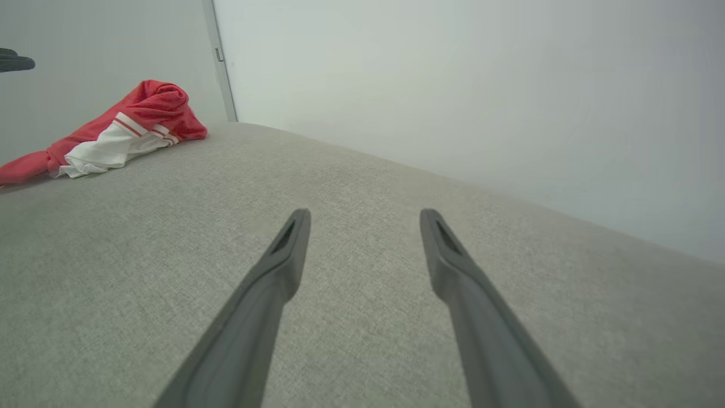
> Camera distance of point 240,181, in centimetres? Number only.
32.0
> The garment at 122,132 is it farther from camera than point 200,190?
Yes.
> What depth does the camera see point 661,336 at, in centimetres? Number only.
16.4
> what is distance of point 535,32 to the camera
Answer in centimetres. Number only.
38.6
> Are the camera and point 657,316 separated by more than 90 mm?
Yes.
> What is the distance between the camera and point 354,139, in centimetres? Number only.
66.1
